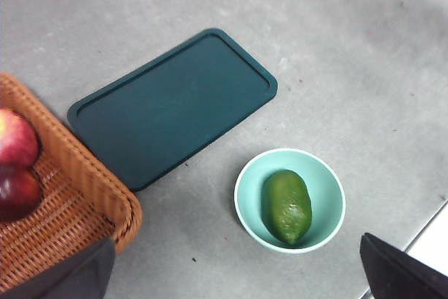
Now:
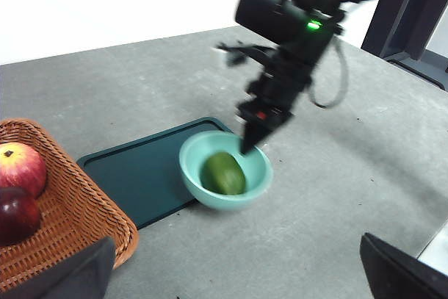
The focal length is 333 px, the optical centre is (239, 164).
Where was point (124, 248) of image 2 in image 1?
[128, 227]
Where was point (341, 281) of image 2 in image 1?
[366, 228]
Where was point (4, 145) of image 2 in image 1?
out of view
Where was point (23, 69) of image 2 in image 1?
out of view
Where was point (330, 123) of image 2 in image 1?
[365, 17]
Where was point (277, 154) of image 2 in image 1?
[297, 72]
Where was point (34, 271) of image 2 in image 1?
[47, 246]
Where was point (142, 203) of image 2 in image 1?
[146, 156]
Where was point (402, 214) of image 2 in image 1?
[444, 139]
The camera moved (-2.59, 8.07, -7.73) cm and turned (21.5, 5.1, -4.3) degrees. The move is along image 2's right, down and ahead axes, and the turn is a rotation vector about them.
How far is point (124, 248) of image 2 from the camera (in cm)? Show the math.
In image 1: (128, 227)
Lens distortion: small
Without the rotation = (128, 227) rotated by (-21.5, -5.1, 4.3) degrees = (62, 367)
Disparity in y = 367 − 248 = 119 px
Pixels from centre = 367 − 164 = 203 px
Depth = (focal length × move down − pixels from centre × move ahead) ÷ disparity = (333 × 8.07 − 203 × (-7.73)) ÷ 119 = (2687.31 − (-1569.19)) ÷ 119 = 4256.5 ÷ 119 = 35.8 cm
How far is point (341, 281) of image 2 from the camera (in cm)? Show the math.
In image 1: (366, 228)
Lens distortion: small
Without the rotation = (366, 228) rotated by (-21.5, -5.1, 4.3) degrees = (340, 381)
Disparity in y = 381 − 281 = 100 px
Pixels from centre = 381 − 164 = 217 px
Depth = (focal length × move down − pixels from centre × move ahead) ÷ disparity = (333 × 8.07 − 217 × (-7.73)) ÷ 100 = (2687.31 − (-1677.41)) ÷ 100 = 4364.72 ÷ 100 = 43.6 cm
